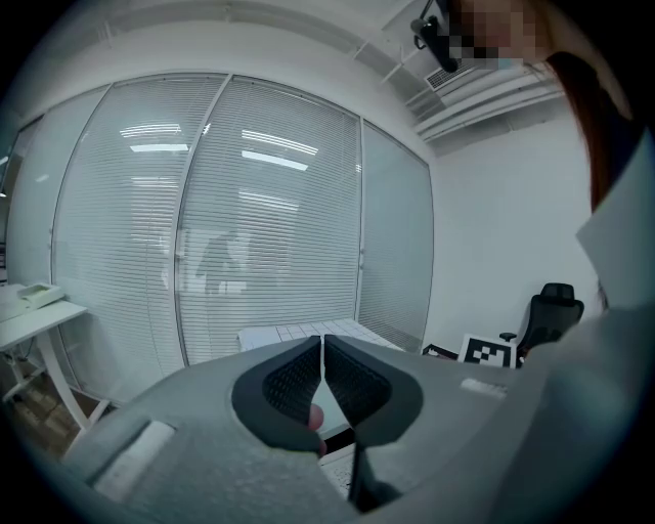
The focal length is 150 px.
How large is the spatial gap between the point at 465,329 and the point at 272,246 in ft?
6.213

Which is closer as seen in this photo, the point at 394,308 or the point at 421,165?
the point at 394,308

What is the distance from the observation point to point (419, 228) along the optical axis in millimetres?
1349

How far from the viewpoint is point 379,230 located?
43.57 inches

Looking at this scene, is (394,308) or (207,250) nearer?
(207,250)

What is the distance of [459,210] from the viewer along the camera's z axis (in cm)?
134.3

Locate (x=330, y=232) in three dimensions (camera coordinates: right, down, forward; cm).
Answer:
(1.5, -16.7, 93.0)

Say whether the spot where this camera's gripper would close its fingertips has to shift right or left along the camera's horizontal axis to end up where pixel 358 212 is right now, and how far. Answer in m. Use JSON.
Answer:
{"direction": "right", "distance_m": 0.206}

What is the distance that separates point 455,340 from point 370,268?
1.313 meters

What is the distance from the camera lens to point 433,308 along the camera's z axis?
150.5 centimetres

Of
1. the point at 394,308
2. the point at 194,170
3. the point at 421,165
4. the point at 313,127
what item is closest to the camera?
the point at 194,170

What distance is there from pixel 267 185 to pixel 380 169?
2.958 ft

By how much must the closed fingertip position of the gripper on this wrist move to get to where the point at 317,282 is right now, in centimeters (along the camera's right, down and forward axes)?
(-6.6, 8.2, 79.5)

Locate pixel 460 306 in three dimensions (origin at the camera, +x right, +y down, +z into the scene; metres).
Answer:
(1.362, 0.477, 1.268)

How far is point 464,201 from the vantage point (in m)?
1.289

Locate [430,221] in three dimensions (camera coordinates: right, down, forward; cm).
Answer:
(110.5, -41.6, 145.8)

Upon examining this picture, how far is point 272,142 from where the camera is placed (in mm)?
753

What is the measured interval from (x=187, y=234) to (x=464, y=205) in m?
2.309

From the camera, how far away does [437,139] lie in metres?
1.501

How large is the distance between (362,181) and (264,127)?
2.438 feet

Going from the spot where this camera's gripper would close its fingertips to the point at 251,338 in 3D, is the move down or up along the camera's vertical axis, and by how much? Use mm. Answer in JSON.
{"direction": "down", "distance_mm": 312}

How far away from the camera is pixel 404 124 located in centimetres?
131.0

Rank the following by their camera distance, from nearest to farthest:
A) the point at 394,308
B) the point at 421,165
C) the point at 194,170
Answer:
the point at 194,170 → the point at 394,308 → the point at 421,165

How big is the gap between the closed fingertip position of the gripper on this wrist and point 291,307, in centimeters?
78.4

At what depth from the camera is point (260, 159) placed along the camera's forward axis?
2.405 ft

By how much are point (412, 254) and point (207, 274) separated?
1527 millimetres

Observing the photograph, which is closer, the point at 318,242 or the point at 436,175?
the point at 318,242
